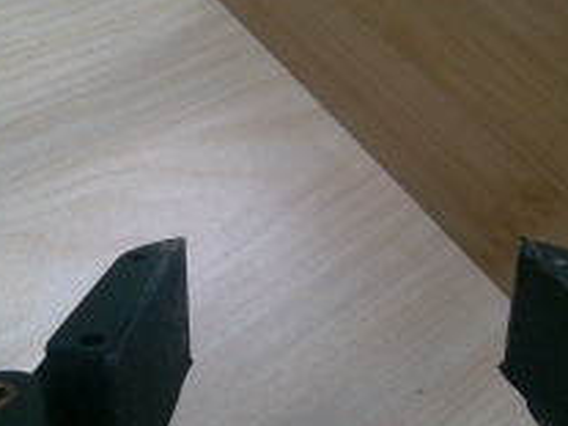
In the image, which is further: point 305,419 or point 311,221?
point 311,221

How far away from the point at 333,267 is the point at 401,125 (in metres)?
0.042

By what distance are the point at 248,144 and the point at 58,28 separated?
7.8 cm

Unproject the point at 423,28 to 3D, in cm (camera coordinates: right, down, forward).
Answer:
(3.2, -4.1, 13.6)

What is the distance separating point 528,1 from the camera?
0.363ft

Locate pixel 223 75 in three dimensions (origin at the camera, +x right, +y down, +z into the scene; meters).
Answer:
(-0.019, -0.043, 0.192)

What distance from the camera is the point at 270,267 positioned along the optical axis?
0.500 ft

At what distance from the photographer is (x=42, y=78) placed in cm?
18.6

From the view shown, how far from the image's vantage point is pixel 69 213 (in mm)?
158

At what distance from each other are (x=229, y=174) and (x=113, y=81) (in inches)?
1.99

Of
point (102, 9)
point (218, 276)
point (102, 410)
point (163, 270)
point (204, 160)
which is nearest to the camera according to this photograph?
point (102, 410)

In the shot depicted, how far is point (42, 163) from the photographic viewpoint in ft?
0.548

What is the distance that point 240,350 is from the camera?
13.9 centimetres

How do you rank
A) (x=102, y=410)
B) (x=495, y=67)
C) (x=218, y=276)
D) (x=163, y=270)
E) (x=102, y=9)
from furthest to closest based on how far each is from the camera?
(x=102, y=9)
(x=218, y=276)
(x=495, y=67)
(x=163, y=270)
(x=102, y=410)

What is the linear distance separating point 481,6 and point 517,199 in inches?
1.67

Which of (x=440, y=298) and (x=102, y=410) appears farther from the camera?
(x=440, y=298)

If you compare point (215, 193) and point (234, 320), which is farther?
point (215, 193)

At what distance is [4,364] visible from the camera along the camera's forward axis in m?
0.134

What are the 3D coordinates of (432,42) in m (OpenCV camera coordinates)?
(0.033, -0.038, 0.136)

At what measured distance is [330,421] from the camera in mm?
130

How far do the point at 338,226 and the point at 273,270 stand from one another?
0.023 m

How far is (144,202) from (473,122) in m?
0.086

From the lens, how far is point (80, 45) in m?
0.196
